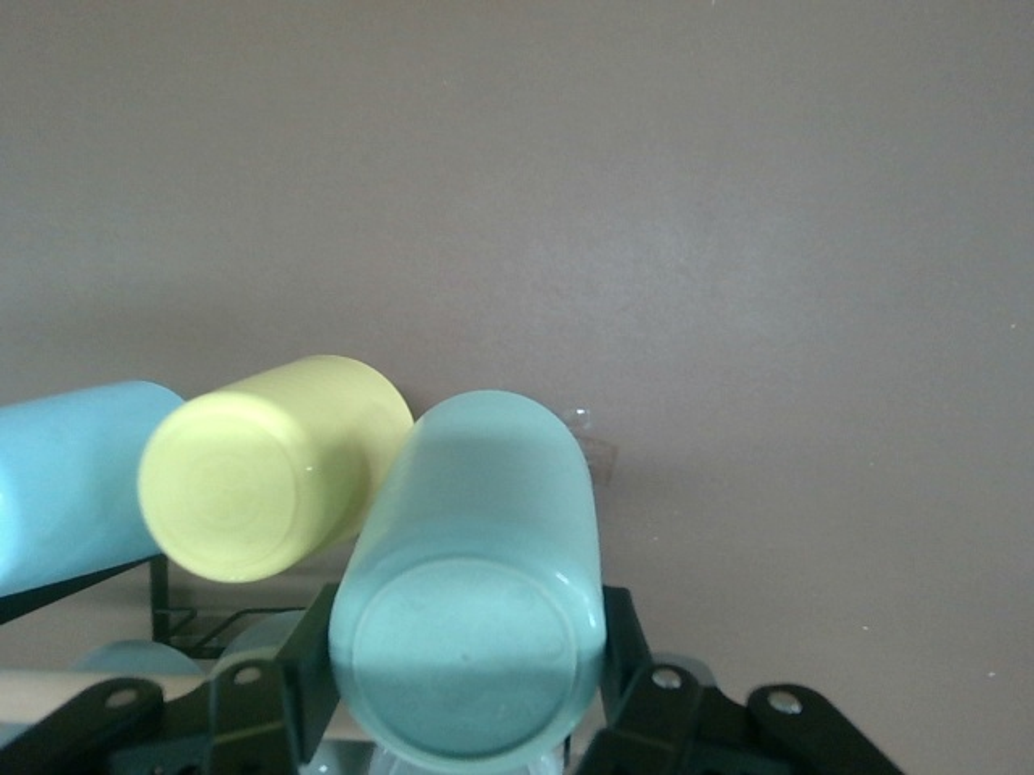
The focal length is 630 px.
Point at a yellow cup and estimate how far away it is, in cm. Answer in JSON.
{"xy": [264, 472], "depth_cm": 17.3}
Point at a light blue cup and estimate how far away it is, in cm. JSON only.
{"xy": [469, 630], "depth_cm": 12.2}
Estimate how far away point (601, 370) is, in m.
0.335
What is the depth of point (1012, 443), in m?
0.325
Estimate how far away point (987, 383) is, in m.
0.324
